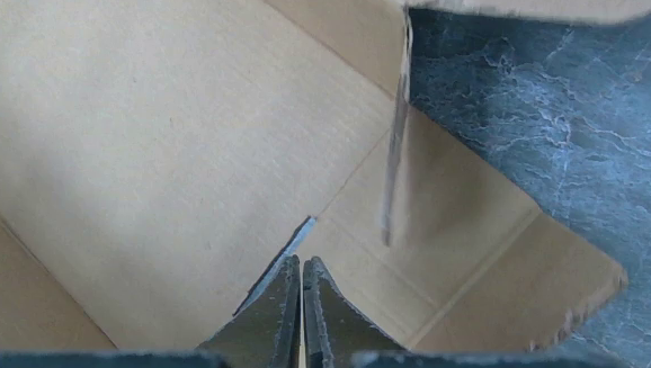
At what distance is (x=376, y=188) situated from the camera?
0.197 meters

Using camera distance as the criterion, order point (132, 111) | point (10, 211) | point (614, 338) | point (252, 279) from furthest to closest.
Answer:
point (10, 211) → point (132, 111) → point (252, 279) → point (614, 338)

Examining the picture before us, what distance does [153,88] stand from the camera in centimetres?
23.1

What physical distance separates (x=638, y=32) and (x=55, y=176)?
265 mm

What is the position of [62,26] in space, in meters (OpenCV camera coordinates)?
(-0.136, -0.082, 0.250)

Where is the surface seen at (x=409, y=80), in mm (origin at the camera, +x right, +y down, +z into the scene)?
(32, -40, 191)

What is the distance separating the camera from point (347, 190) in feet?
0.660

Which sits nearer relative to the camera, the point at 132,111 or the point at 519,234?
the point at 519,234

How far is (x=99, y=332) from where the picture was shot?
0.240m

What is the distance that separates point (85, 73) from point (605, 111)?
0.232 m

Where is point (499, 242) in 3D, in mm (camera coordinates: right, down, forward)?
(65, 22, 183)

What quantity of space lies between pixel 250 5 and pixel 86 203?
0.129m

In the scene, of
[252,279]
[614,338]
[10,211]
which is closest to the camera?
[614,338]

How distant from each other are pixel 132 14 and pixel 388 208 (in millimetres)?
155

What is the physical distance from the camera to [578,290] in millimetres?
173

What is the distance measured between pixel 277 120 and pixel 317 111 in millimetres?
18

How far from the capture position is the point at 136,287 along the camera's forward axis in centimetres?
23.4

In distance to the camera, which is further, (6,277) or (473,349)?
(6,277)

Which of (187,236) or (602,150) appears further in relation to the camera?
(187,236)

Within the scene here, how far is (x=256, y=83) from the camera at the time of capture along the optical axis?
21.4 cm

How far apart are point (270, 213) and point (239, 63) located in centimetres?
6.8

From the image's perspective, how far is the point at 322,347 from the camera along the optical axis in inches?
3.10

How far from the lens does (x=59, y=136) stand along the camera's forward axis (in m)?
0.250
